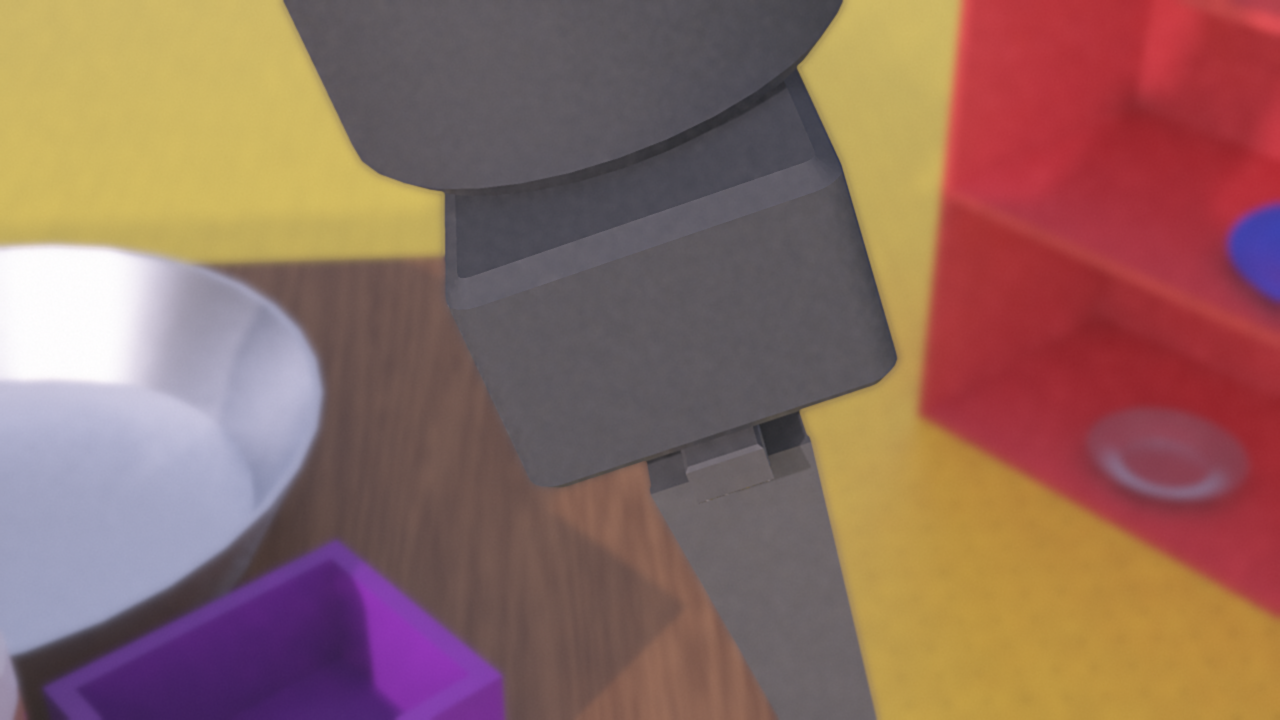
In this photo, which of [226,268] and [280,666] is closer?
[280,666]

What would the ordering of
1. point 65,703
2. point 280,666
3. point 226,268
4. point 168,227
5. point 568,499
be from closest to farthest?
1. point 65,703
2. point 280,666
3. point 568,499
4. point 226,268
5. point 168,227

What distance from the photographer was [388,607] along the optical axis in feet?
1.530

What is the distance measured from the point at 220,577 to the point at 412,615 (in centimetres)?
7.4

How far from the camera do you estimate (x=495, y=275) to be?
191 mm

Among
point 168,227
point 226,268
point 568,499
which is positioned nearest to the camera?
point 568,499

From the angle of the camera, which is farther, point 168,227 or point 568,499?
point 168,227

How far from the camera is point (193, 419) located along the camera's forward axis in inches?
23.96

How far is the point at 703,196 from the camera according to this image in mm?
189

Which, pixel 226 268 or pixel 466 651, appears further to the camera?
pixel 226 268

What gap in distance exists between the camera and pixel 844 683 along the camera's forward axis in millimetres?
245

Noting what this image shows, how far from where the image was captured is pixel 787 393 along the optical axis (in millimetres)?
202

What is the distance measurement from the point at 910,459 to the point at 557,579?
3.901 feet

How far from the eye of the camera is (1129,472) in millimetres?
1643

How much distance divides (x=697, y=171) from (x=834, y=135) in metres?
2.181

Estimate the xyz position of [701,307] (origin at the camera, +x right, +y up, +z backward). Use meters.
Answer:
(0.007, 0.006, -0.194)

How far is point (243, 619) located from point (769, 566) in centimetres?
28.0

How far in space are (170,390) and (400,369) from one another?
8.5cm

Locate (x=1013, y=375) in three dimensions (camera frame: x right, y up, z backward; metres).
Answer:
(0.401, -0.017, -1.798)

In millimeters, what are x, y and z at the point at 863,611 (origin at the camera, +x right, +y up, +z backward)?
(199, -224, -1495)

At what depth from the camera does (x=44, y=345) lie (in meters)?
0.633

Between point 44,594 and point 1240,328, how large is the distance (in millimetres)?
1123

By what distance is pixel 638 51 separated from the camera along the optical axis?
0.190 meters
